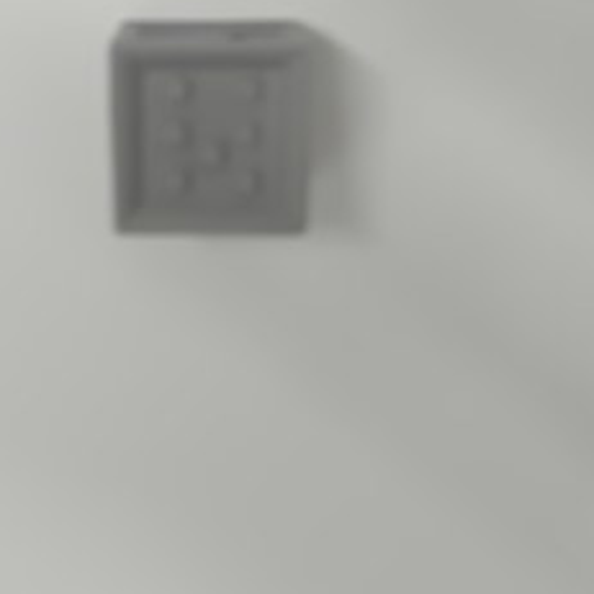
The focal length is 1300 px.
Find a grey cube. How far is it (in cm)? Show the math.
Location: (209, 91)
Edge pixels: (114, 127), (304, 127)
Apparent size = 304 - 114 = 190 px
Actual size: about 5.2 cm
Distance from the camera = focal length * actual size / apparent size = 1300 * 5.2 / 190 = 35.6 cm
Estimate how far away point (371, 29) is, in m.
0.399
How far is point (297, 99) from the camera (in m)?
0.356
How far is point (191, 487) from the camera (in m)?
0.442
